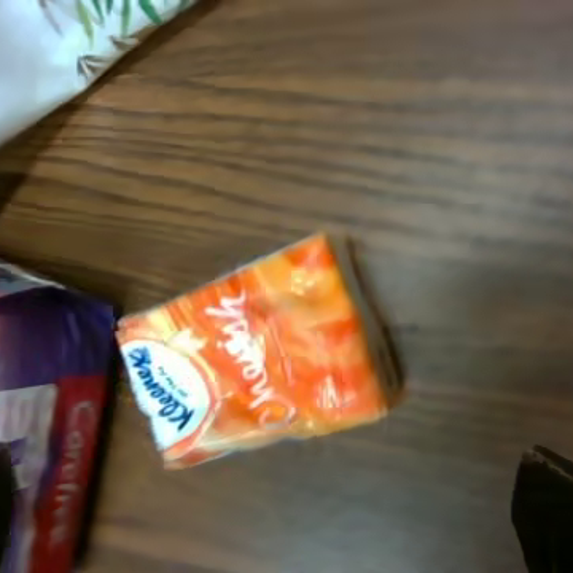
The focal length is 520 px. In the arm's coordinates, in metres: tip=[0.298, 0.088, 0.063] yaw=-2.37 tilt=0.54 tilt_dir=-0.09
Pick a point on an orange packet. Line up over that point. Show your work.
Orange packet: at (258, 370)
Where the gripper would land: (324, 409)
Error right in the image ≈ -0.019 m
Error up in the image ≈ 0.010 m
Image right, in the arm's axes = (cos(yaw), sin(yaw)) = (cos(-2.37), sin(-2.37)) = (-0.717, -0.697)
Image up, in the arm's axes = (-sin(yaw), cos(yaw)) = (0.697, -0.717)
Move = error right × image right + error up × image up = -0.019 × (-0.717, -0.697) + 0.010 × (0.697, -0.717) = (0.021, 0.006) m
Goal = tip + move = (0.298, 0.088) + (0.021, 0.006) = (0.319, 0.094) m
Length of the move = √(0.021² + 0.006²) = 0.022 m
Already lined up (within 0.02 m)? 0.022 ≥ 0.02, so no
